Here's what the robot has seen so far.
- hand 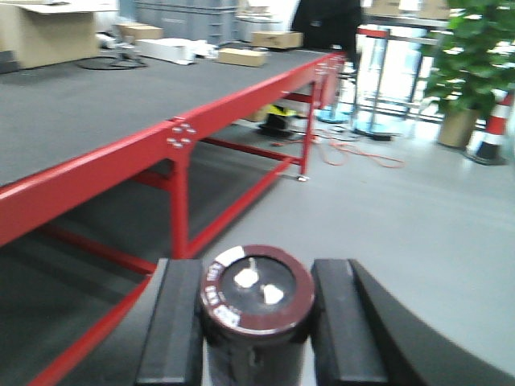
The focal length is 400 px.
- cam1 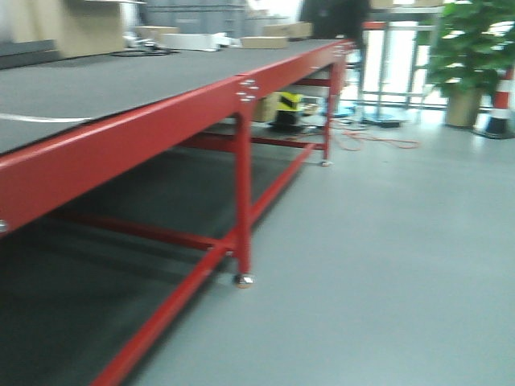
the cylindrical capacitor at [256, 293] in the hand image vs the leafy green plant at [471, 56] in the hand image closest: the cylindrical capacitor
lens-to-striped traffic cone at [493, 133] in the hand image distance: 276 centimetres
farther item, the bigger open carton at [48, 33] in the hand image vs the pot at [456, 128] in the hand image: the pot
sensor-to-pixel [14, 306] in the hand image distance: 149 centimetres
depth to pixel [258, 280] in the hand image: 11 centimetres
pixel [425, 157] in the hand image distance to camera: 292 centimetres
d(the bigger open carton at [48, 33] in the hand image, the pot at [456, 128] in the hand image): 267 centimetres
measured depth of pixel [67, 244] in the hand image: 182 centimetres
